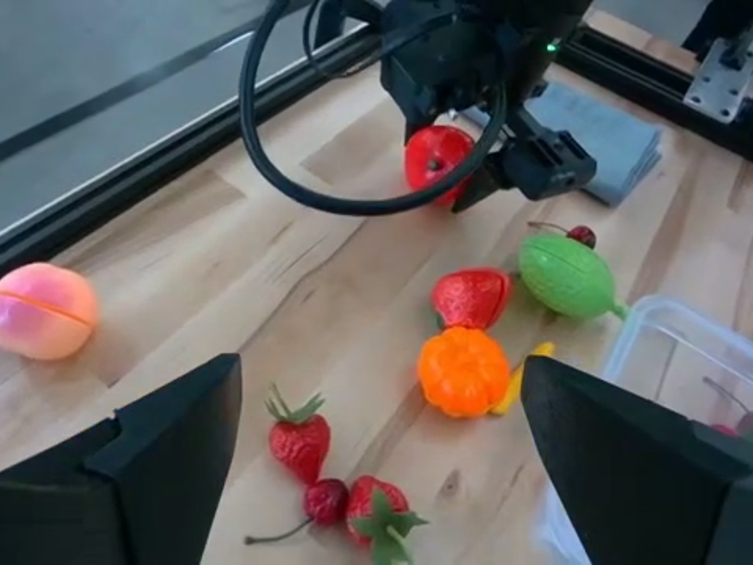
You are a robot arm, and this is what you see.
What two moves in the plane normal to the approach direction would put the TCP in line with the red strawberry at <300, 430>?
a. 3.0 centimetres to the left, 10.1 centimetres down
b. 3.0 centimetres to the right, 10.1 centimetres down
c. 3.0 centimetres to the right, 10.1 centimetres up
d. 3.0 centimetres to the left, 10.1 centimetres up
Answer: a
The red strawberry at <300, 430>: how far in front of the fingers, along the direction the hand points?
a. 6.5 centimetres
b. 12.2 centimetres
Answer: b
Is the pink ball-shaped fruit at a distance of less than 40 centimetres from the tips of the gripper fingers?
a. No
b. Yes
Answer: b
